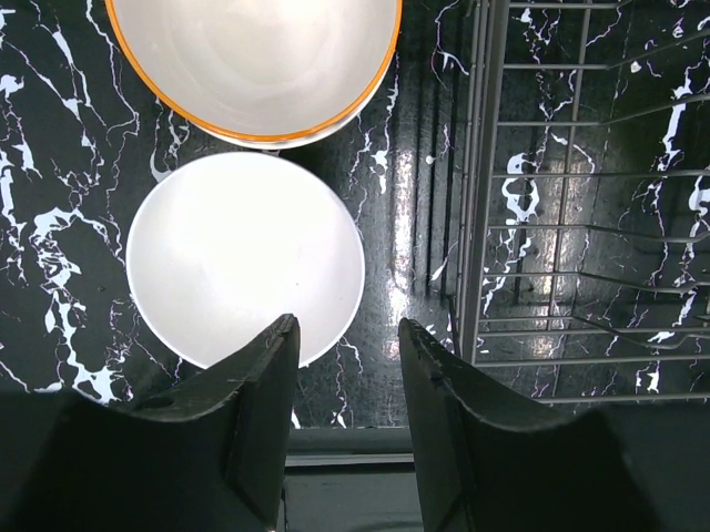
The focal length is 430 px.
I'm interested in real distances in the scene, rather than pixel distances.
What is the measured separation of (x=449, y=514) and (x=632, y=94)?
28.6cm

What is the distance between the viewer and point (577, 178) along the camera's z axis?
0.279 meters

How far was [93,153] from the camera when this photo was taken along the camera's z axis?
255mm

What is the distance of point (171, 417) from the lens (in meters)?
0.062

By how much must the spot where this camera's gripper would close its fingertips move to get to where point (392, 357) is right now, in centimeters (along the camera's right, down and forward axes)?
(2.7, 4.3, 15.7)

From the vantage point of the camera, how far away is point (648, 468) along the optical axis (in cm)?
3.3

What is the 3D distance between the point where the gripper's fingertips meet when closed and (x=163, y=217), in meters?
0.126

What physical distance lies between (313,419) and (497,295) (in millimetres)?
160

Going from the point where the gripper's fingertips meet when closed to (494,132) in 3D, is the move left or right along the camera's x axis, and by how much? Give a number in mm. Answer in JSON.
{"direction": "right", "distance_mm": 51}

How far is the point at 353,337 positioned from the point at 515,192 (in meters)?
0.144

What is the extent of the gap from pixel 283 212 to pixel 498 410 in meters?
0.219

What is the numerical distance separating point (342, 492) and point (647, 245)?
11.34 inches

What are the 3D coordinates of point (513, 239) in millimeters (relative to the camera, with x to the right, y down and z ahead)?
(104, -20, 288)

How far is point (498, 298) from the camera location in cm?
29.9

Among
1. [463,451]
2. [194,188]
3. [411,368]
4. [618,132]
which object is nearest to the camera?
[463,451]

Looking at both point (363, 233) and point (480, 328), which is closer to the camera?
point (363, 233)

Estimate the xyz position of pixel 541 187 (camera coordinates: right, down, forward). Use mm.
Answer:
(120, -53, 279)

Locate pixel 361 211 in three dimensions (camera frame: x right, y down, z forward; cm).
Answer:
(0.3, -3.8, 27.6)

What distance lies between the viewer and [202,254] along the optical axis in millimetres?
255

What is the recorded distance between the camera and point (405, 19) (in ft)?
0.807

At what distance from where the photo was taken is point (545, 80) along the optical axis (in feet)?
0.853

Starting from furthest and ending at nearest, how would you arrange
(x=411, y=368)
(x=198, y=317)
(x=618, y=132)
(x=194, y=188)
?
(x=618, y=132), (x=198, y=317), (x=194, y=188), (x=411, y=368)

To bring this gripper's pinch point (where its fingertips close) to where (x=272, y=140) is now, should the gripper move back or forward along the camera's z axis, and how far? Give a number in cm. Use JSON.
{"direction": "forward", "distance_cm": 2.6}

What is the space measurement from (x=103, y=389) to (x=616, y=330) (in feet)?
1.205

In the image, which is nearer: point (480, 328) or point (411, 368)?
point (411, 368)

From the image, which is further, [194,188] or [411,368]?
[194,188]

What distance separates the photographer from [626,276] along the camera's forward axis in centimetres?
30.1
